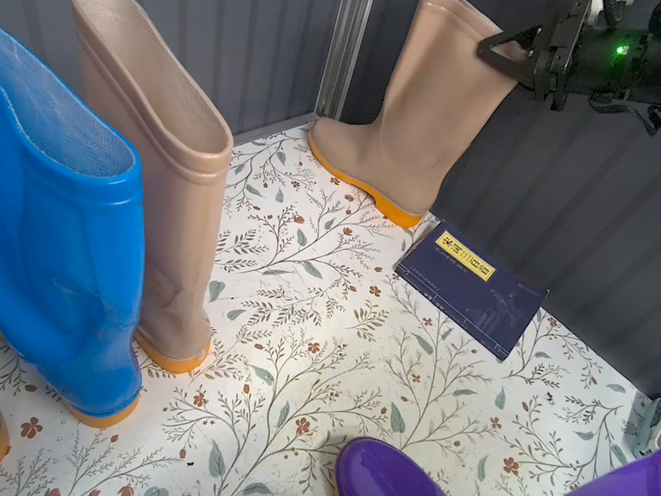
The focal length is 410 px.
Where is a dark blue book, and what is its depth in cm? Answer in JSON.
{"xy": [483, 296], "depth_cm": 58.2}
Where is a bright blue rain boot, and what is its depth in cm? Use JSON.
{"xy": [30, 171], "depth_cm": 18.4}
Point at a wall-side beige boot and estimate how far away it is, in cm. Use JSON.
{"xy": [141, 90], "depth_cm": 22.4}
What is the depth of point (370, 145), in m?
0.624
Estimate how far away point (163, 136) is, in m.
0.213
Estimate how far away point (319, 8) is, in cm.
65.8
